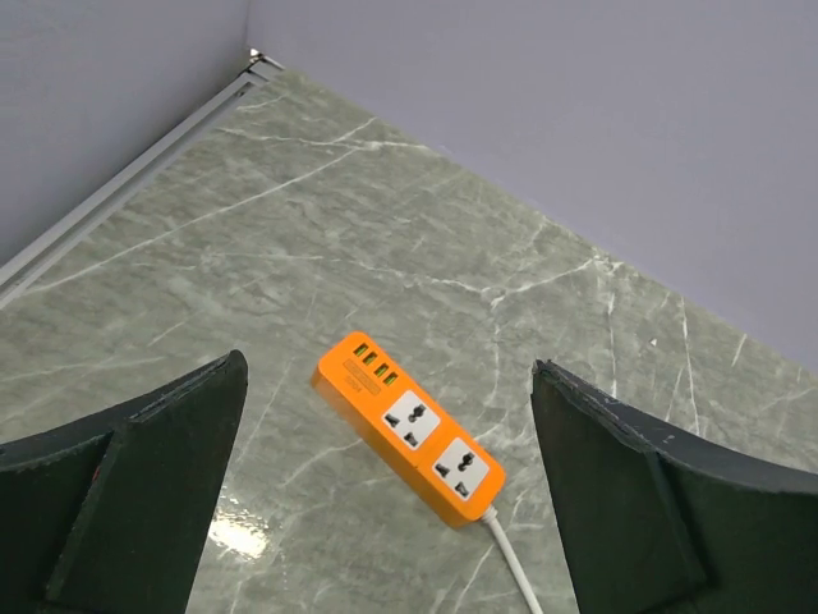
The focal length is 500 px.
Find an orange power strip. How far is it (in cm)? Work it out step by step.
Pixel: (453, 473)
Edges: (330, 351), (487, 509)
Span in the image = sqrt((487 - 330)**2 + (509 - 351)**2) = 223 px
Actual span ~ 15.8 cm
Depth = focal length * actual span / span in the image = 500 * 15.8 / 223 = 35.4 cm
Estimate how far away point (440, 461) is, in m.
0.356
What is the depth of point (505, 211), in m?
0.562
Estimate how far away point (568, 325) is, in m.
0.506
